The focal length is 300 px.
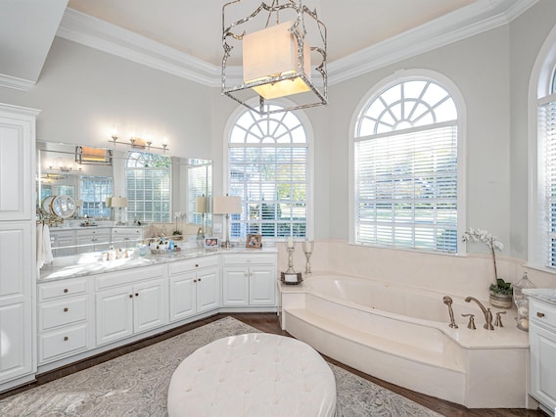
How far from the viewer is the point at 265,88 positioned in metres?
2.00

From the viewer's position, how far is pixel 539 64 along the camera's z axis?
2740 mm

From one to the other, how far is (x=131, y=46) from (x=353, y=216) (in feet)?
11.6

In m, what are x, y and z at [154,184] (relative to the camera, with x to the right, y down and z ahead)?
(-1.58, -0.30, 3.71)

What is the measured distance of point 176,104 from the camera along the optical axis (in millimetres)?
3978

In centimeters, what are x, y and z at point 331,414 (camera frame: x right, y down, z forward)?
(28, 109, 158)

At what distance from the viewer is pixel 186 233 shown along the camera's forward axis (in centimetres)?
408

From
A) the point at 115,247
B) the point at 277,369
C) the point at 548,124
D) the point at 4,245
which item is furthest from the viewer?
the point at 115,247

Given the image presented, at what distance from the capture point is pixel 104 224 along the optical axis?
3.26m

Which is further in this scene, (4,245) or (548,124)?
(548,124)

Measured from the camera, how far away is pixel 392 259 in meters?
3.84

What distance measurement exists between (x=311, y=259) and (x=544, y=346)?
2646 millimetres

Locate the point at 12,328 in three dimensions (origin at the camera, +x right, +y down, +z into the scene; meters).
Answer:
(-2.13, 0.96, 2.29)

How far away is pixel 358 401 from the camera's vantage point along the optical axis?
2261 mm

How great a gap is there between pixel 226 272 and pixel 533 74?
12.6 ft

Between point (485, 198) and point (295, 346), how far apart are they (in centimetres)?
256

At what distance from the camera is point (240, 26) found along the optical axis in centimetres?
334

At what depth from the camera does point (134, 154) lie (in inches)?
140

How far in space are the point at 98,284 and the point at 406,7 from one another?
4177 millimetres

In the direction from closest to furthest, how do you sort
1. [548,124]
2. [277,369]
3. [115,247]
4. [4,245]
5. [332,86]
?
[277,369] → [4,245] → [548,124] → [115,247] → [332,86]

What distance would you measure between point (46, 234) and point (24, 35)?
1580mm

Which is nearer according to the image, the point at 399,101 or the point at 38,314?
the point at 38,314

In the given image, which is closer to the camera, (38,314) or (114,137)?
(38,314)
